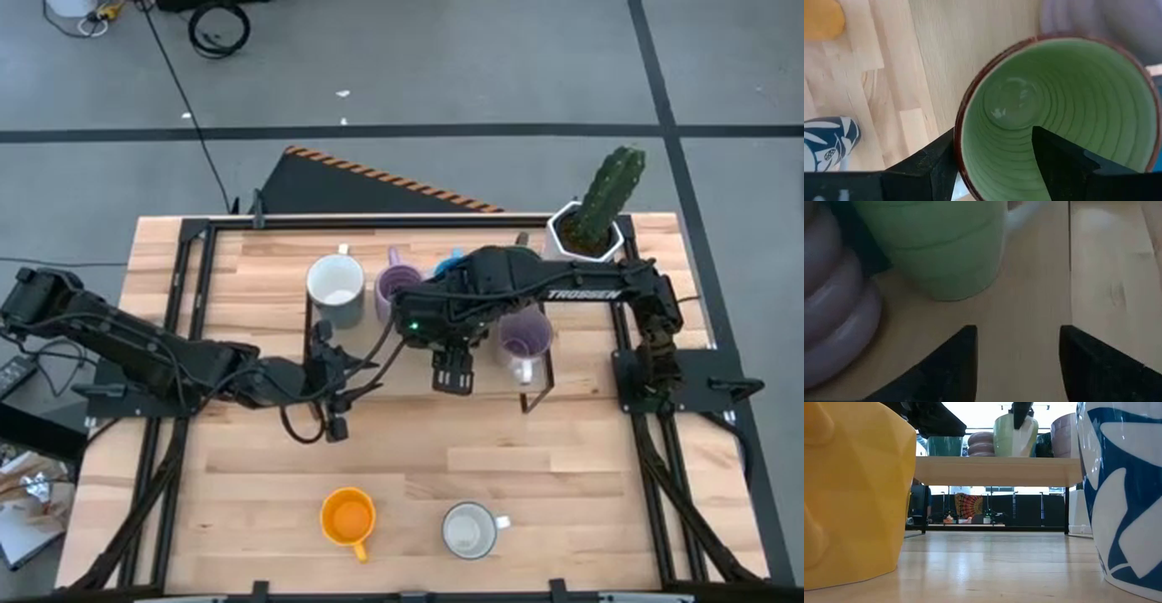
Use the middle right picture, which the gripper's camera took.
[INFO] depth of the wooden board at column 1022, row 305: 193 millimeters
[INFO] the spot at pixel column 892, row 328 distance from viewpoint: 196 millimeters
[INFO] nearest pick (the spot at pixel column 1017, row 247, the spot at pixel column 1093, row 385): the spot at pixel column 1093, row 385
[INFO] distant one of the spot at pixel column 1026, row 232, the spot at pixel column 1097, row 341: the spot at pixel column 1026, row 232
